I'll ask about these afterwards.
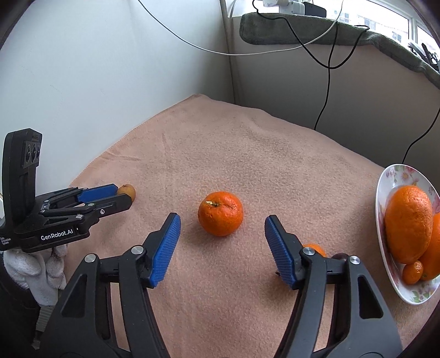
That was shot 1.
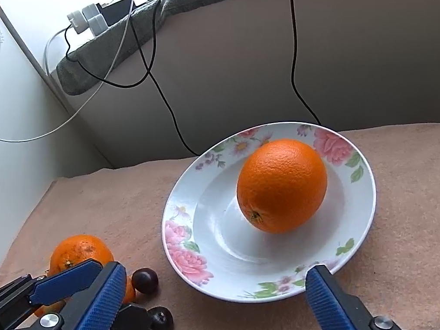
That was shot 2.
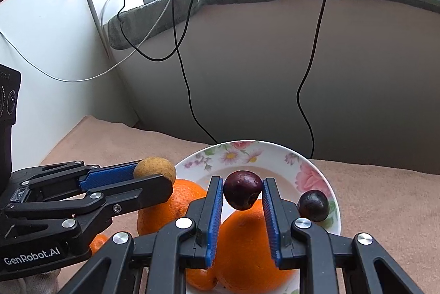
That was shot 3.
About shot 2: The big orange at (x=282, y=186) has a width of 0.069 m.
